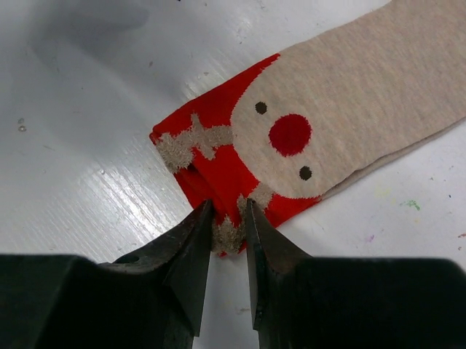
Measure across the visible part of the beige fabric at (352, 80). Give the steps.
Physical size ~ 8.4 cm
Edge pixels: (326, 32), (396, 157)
Size in the image = sqrt((396 - 326)**2 + (157 - 32)**2) = 143 px
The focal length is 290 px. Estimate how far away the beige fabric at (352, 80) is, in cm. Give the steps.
Depth = focal length * physical size / size in the image = 290 * 8.4 / 143 = 17.0 cm
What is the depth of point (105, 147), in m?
0.163
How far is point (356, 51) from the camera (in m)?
0.166
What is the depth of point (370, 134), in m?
0.156
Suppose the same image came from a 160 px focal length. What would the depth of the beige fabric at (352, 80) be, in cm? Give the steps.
Depth = focal length * physical size / size in the image = 160 * 8.4 / 143 = 9.4 cm
